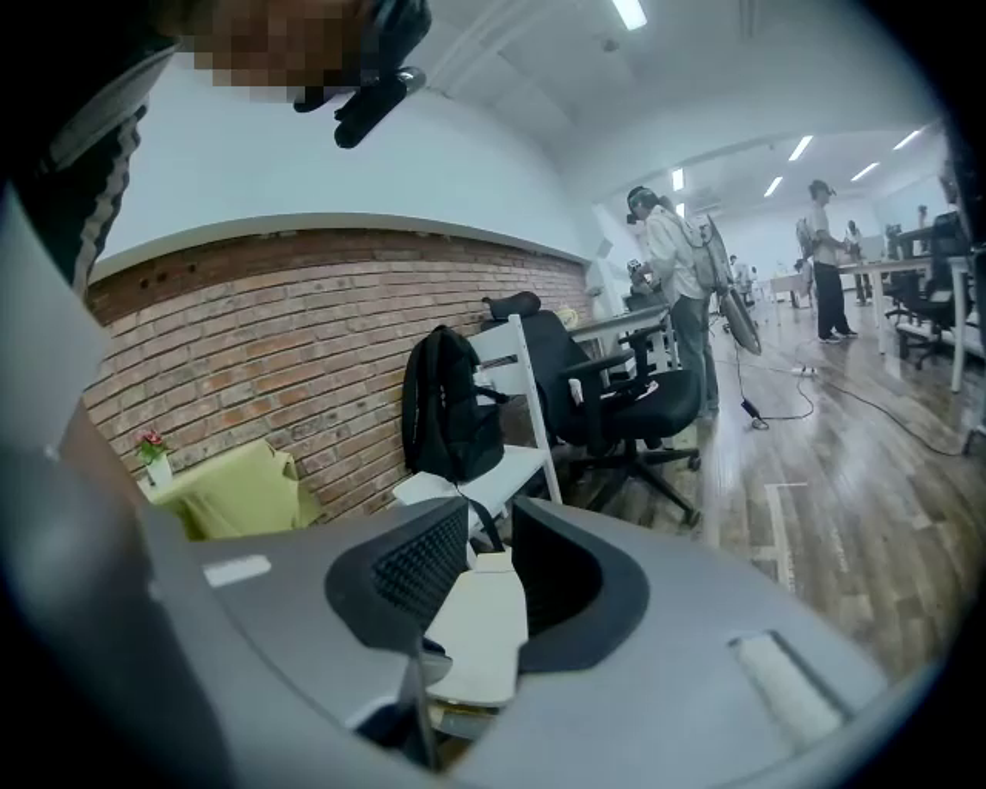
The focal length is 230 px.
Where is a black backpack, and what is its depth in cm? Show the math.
Pixel: (453, 436)
Edge pixels: (448, 479), (460, 335)
Size in the image = sqrt((460 - 448)**2 + (479 - 335)**2) = 144 px
Actual size ~ 44.5 cm
Depth = focal length * actual size / size in the image = 230 * 44.5 / 144 = 71.1 cm
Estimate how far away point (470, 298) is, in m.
1.18
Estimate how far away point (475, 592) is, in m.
0.32
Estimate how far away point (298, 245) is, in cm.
61.6
